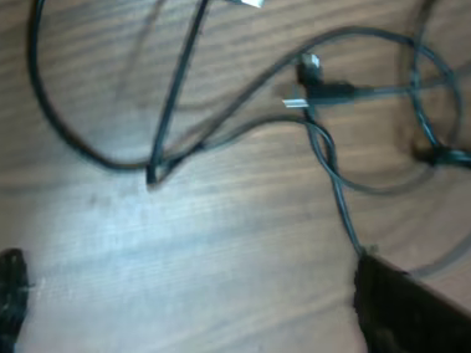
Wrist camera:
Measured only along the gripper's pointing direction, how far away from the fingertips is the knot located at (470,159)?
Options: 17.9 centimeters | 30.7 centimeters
17.9 centimeters

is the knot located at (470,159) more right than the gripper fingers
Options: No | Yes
Yes

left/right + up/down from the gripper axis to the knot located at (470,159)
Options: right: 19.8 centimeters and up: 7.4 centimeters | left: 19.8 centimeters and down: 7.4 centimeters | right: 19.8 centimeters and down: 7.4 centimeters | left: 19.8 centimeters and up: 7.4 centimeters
right: 19.8 centimeters and down: 7.4 centimeters

